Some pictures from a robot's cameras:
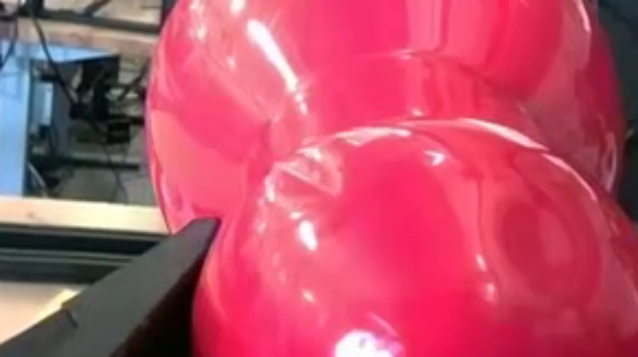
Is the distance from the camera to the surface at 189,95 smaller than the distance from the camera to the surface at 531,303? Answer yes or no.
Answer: no
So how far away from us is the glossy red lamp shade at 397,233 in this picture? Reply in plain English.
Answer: In camera coordinates, the glossy red lamp shade at 397,233 has a depth of 7.0 centimeters.
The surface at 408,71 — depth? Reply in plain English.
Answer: The surface at 408,71 sits 10.0 centimeters from the camera.
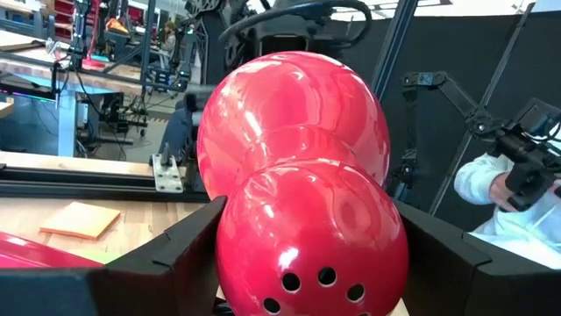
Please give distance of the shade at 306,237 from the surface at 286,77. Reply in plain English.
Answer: The distance from the shade at 306,237 to the surface at 286,77 is 6.6 centimeters.
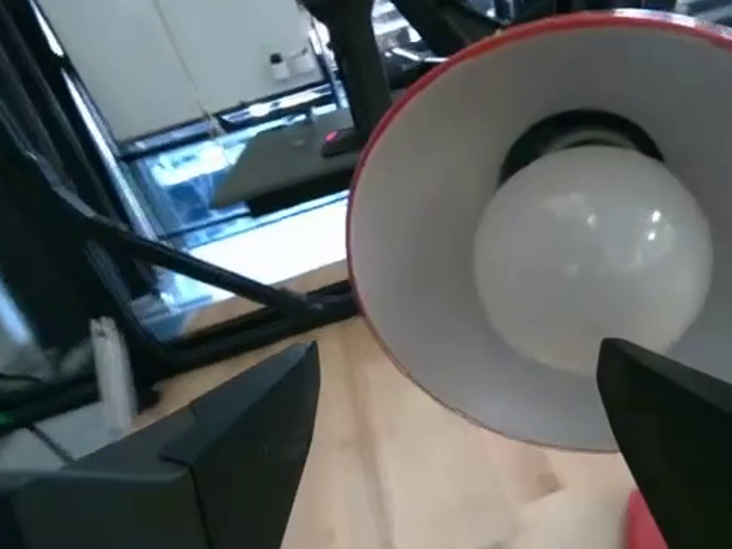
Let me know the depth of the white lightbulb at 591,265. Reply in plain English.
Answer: The distance from the camera to the white lightbulb at 591,265 comes out to 11.7 centimeters.
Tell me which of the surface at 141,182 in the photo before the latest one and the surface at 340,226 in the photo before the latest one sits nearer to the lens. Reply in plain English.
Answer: Comparing the surface at 141,182 in the photo before the latest one and the surface at 340,226 in the photo before the latest one, the smaller distance from the camera belongs to the surface at 340,226 in the photo before the latest one.
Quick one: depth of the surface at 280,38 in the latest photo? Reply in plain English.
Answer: The range from the camera to the surface at 280,38 in the latest photo is 244.4 centimeters.
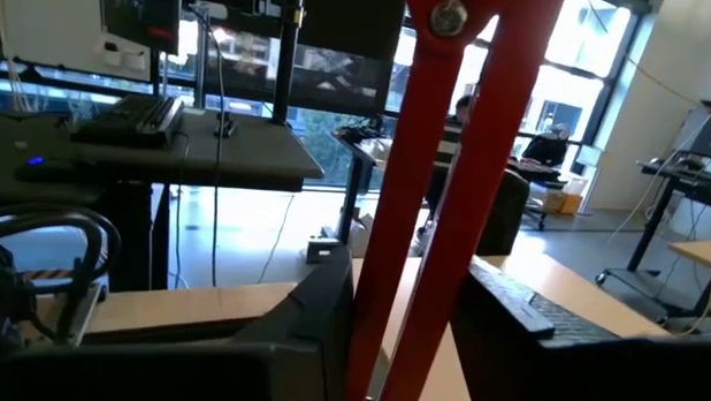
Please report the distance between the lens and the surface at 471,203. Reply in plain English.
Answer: The depth of the surface at 471,203 is 7.7 centimeters.
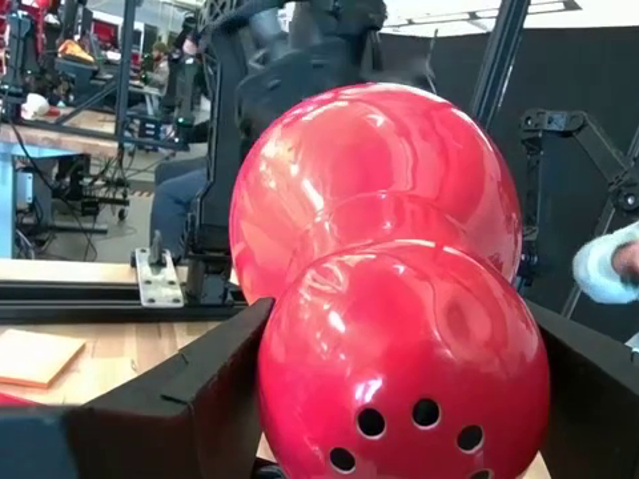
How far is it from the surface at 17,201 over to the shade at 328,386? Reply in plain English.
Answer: distance from the surface at 17,201 to the shade at 328,386 is roughly 201.8 centimeters
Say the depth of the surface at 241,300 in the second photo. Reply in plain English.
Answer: The camera depth at the surface at 241,300 in the second photo is 6.9 centimeters.
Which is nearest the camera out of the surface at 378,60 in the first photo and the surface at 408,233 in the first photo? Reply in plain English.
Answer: Between the surface at 378,60 in the first photo and the surface at 408,233 in the first photo, the one closer to the camera is the surface at 408,233 in the first photo.
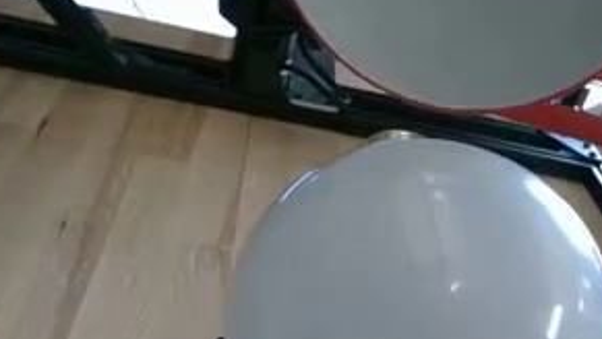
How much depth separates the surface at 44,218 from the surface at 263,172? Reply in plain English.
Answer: With the surface at 44,218 set to zero depth, the surface at 263,172 sits at 11.5 centimeters.
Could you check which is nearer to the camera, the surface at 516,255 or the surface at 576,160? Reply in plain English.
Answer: The surface at 516,255 and the surface at 576,160 differ in depth, and the closer of them is the surface at 516,255.
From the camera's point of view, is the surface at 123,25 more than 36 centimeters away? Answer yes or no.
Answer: yes
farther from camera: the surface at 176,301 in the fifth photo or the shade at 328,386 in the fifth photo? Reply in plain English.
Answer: Seen from the camera, of the surface at 176,301 in the fifth photo and the shade at 328,386 in the fifth photo the further one is the surface at 176,301 in the fifth photo.
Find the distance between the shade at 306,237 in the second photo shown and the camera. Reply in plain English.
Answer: Seen from the camera, the shade at 306,237 in the second photo shown lies at a depth of 6.4 centimeters.
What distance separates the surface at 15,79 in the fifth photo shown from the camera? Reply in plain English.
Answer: The estimated depth of the surface at 15,79 in the fifth photo shown from the camera is 156.0 centimeters.
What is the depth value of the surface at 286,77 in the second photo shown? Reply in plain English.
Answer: Relative to the camera, the surface at 286,77 in the second photo shown sits at a depth of 10.9 centimeters.
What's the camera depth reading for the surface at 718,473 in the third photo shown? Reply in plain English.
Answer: The surface at 718,473 in the third photo shown has a depth from the camera of 6.5 centimeters.
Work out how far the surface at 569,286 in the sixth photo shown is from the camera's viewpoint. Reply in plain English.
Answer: Relative to the camera, the surface at 569,286 in the sixth photo shown sits at a depth of 7.7 centimeters.
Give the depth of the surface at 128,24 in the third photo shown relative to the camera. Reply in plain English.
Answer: The surface at 128,24 in the third photo shown lies at roughly 245.1 centimeters from the camera.
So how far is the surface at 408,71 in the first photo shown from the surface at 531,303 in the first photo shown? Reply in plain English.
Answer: The real-world distance between the surface at 408,71 in the first photo shown and the surface at 531,303 in the first photo shown is approximately 4.4 centimeters.
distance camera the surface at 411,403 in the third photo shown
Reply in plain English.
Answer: The range from the camera to the surface at 411,403 in the third photo shown is 48.8 centimeters.
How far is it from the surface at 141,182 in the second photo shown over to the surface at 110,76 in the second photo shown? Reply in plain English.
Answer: Straight-line distance, the surface at 141,182 in the second photo shown to the surface at 110,76 in the second photo shown: 134.8 centimeters.
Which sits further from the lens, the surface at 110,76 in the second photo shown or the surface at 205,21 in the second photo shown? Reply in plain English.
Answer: Of the surface at 205,21 in the second photo shown and the surface at 110,76 in the second photo shown, the one sitting further away is the surface at 110,76 in the second photo shown.
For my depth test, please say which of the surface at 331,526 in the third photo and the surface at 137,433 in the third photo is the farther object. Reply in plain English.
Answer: When the surface at 331,526 in the third photo and the surface at 137,433 in the third photo are compared by camera distance, the farther is the surface at 331,526 in the third photo.
